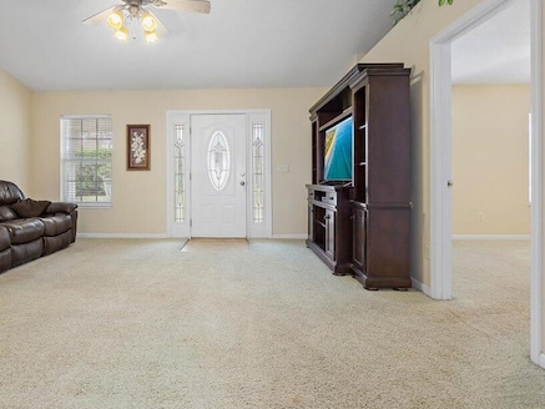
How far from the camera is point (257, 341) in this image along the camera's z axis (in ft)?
6.86

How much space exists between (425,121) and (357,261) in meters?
1.37

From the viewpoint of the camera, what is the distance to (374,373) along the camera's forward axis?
1802 millimetres

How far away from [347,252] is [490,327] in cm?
142

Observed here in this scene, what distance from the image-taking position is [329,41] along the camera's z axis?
465cm

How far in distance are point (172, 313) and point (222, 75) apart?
4009 millimetres

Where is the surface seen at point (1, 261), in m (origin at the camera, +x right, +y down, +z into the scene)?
(-2.70, 0.57, 3.27)

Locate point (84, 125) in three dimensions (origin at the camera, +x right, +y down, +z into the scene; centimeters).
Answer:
(-321, -135, 575)

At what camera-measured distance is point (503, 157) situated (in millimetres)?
6107

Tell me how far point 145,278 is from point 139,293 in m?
0.48

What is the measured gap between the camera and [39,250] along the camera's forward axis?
397cm

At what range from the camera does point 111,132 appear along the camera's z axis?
5.75 meters

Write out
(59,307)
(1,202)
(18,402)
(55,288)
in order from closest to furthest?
1. (18,402)
2. (59,307)
3. (55,288)
4. (1,202)

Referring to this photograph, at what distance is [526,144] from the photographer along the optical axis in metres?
6.10

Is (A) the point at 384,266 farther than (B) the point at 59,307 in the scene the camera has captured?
Yes

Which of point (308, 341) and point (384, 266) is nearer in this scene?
point (308, 341)

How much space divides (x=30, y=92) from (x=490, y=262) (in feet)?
23.2

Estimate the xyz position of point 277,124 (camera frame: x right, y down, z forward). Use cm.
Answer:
(5, -132, 596)

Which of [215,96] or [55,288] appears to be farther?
[215,96]

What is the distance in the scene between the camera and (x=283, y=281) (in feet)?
11.2

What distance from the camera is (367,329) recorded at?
2336mm

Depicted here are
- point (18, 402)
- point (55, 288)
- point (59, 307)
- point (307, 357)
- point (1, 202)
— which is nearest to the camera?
point (18, 402)

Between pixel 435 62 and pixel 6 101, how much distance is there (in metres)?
5.61
